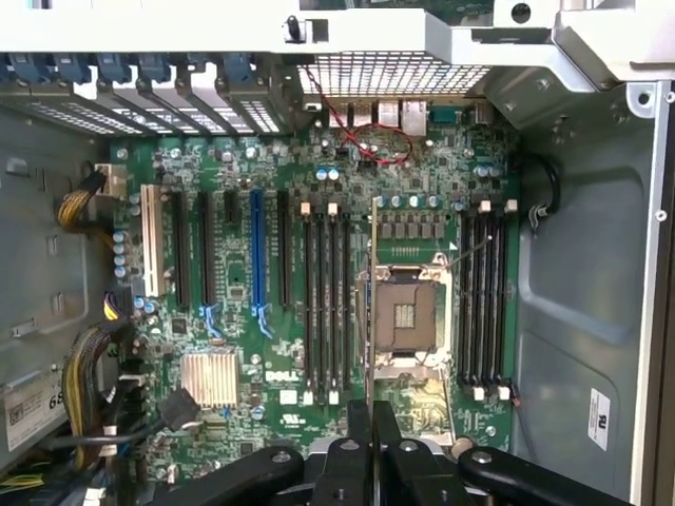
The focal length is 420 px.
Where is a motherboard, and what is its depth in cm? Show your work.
Position in the image: (306, 276)
Opposite edges: (135, 312), (516, 273)
Apparent span = sqrt((516 - 135)^2 + (312 - 273)^2) = 383 px
True span: about 30.4 cm
Distance = focal length * true span / apparent span = 420 * 30.4 / 383 = 33.3 cm
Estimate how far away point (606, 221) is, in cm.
22.6
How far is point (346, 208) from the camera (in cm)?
30.7
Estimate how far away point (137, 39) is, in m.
0.170
